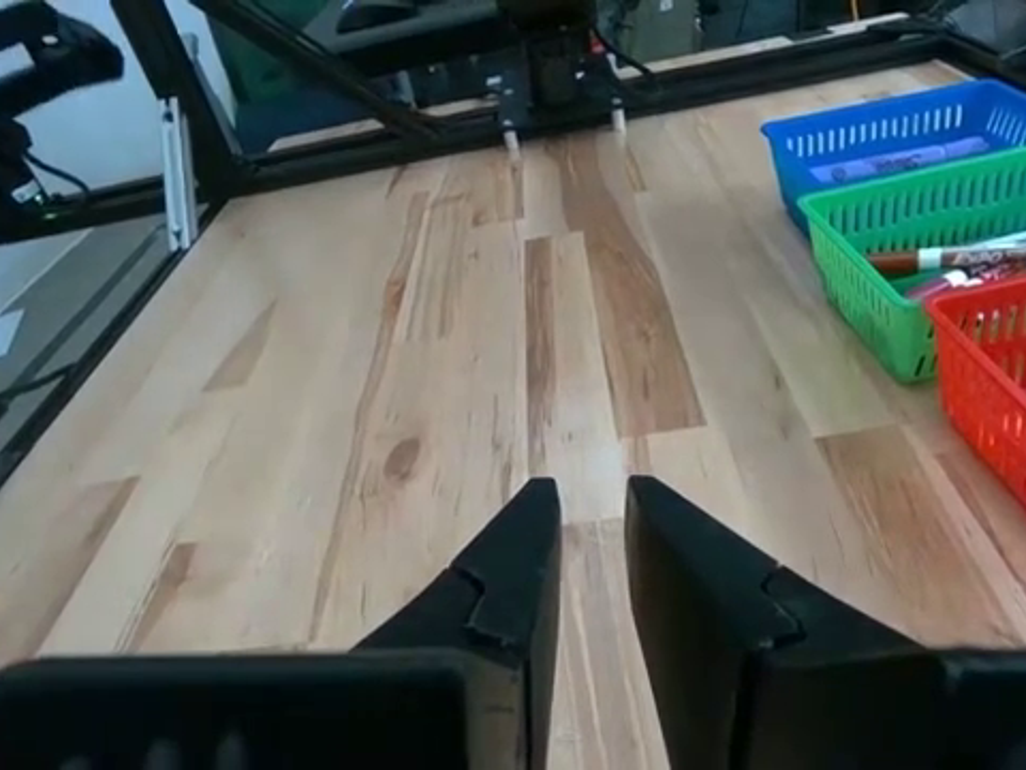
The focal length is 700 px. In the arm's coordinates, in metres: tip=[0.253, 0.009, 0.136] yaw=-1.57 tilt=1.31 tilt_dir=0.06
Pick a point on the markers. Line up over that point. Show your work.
Markers: pixel (1009, 242)
Spot straight below the gripper: below the image
Error right in the image ≈ 0.212 m
Error up in the image ≈ 0.253 m
Image right, in the arm's axes = (cos(yaw), sin(yaw)) = (cos(-1.57), sin(-1.57)) = (0.001, -1.000)
Image up, in the arm's axes = (-sin(yaw), cos(yaw)) = (1.000, 0.001)
Move = error right * image right + error up * image up = 0.212 * (0.001, -1.000) + 0.253 * (1.000, 0.001) = (0.253, -0.212) m
New position = tip + move = (0.253, 0.009) + (0.253, -0.212) = (0.506, -0.203) m
Distance to move = sqrt(0.253^2 + (-0.212)^2) = 0.330 m
Already lined up (within 0.02 m)? 0.330 >= 0.02, so no
